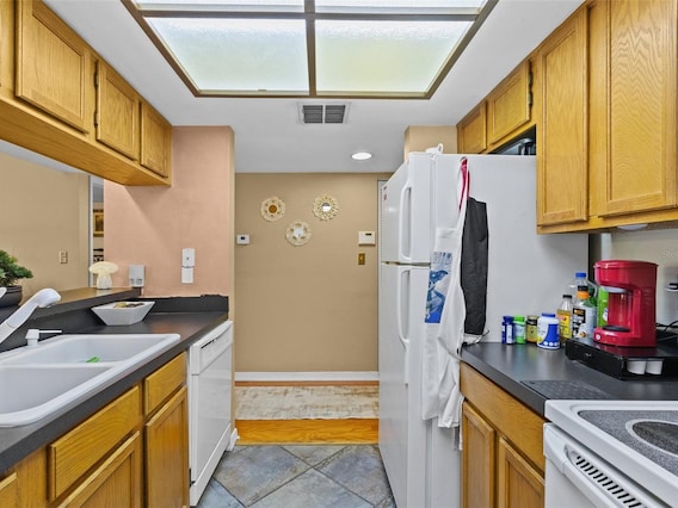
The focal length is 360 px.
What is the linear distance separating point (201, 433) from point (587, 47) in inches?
95.5

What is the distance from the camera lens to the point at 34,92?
1223 millimetres

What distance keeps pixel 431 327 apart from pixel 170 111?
6.53 feet

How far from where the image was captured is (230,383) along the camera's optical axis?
97.9 inches

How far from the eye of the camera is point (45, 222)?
90.2 inches

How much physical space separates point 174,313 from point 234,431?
0.93 metres

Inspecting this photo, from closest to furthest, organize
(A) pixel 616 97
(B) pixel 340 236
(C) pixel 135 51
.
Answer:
1. (A) pixel 616 97
2. (C) pixel 135 51
3. (B) pixel 340 236

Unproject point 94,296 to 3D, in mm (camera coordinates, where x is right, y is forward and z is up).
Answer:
(-1390, 2012, -241)

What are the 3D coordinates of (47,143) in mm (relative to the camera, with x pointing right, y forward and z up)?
(-1310, 1577, 496)

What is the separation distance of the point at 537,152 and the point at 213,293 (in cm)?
208

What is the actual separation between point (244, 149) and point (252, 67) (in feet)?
4.23

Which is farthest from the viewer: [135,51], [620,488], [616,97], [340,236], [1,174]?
[340,236]

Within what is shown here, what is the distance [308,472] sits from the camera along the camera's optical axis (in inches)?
87.0

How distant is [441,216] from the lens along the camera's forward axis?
1674mm

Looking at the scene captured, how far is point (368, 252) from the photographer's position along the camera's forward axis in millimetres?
3876

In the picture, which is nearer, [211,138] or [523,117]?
[523,117]

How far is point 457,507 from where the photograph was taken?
168 cm

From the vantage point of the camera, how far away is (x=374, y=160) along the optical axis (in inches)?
133

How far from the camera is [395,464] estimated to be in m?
1.92

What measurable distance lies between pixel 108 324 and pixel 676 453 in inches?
92.6

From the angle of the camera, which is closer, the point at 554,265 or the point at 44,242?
the point at 554,265

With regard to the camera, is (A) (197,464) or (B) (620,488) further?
(A) (197,464)

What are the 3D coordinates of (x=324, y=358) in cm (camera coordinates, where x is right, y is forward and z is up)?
(-16, 386, -111)
